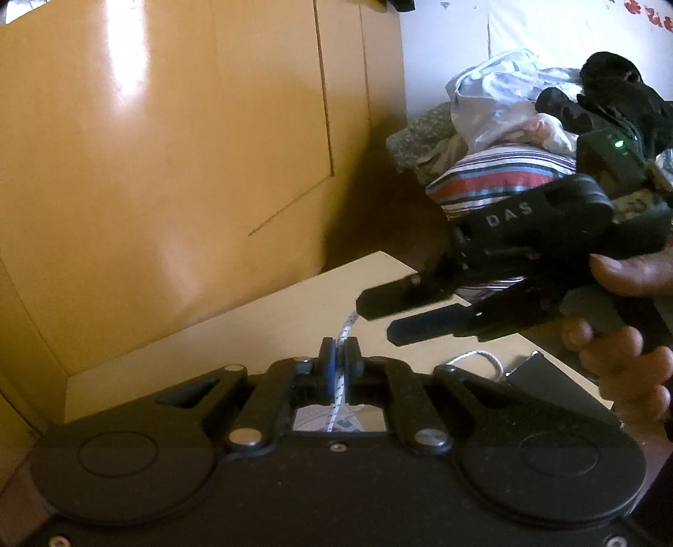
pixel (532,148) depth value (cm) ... 51.9
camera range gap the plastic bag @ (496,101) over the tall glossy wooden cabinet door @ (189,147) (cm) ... 18.2
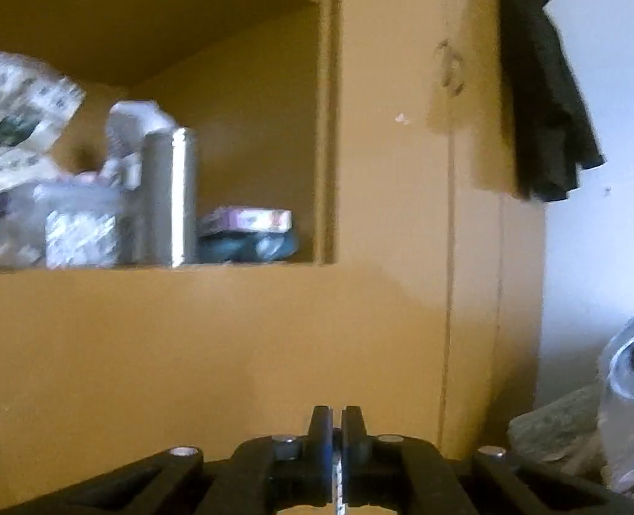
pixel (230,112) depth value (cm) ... 61.1
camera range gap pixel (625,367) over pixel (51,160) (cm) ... 28.5
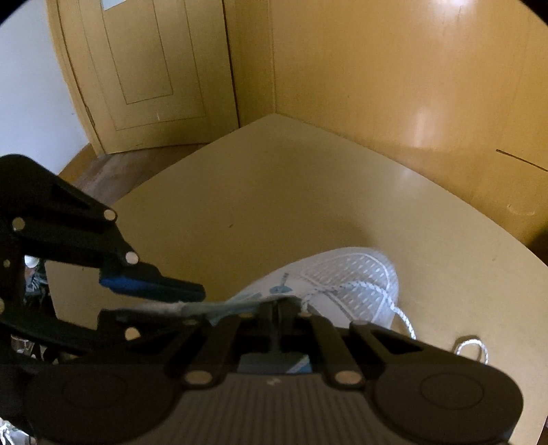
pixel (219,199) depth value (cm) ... 30.6
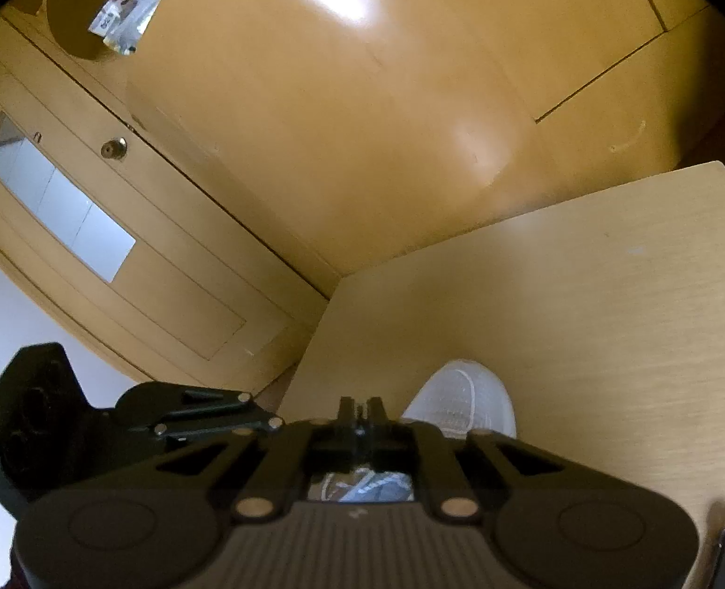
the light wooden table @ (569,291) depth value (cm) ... 30.4
